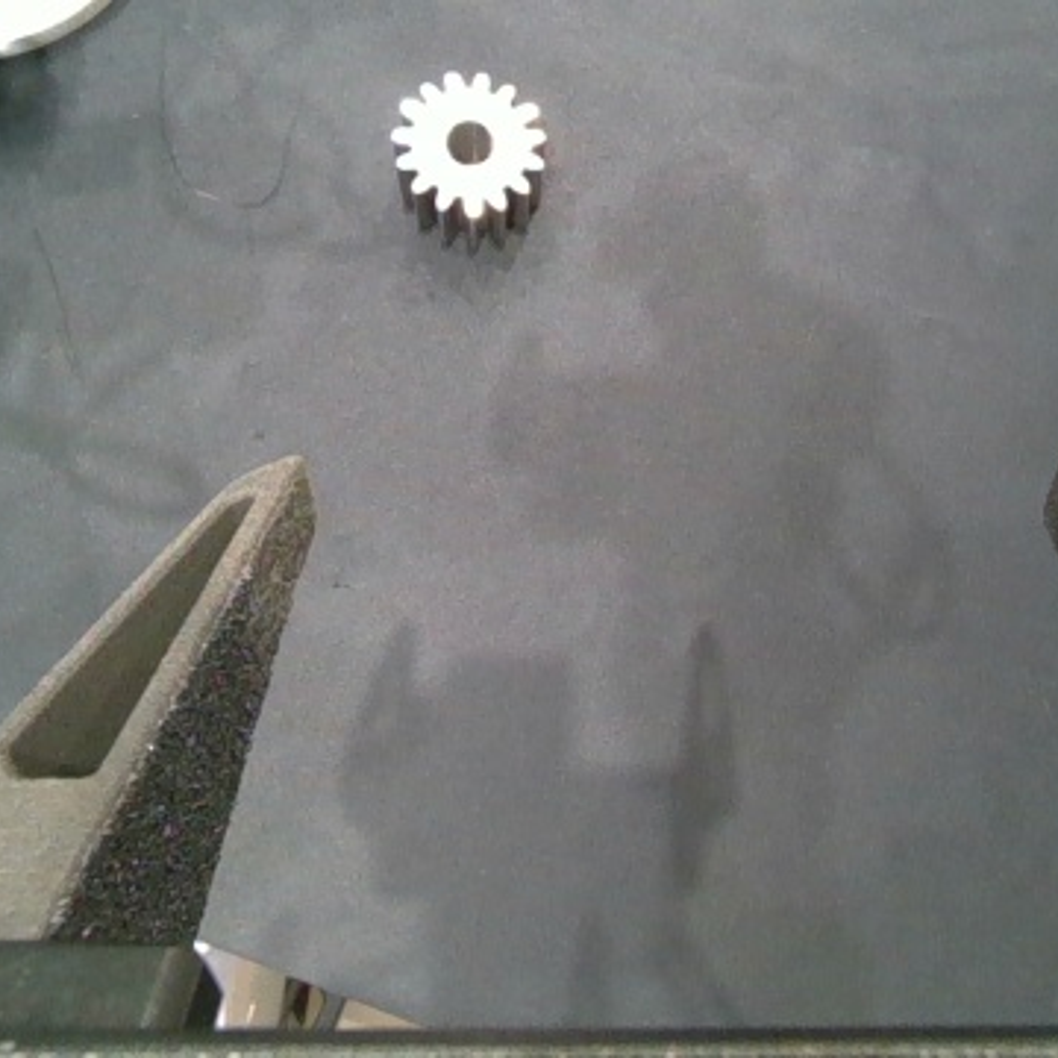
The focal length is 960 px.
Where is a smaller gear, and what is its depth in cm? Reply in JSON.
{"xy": [471, 163], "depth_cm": 33.0}
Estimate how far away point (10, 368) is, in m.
0.317
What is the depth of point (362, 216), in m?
0.334
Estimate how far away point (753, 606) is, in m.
0.334
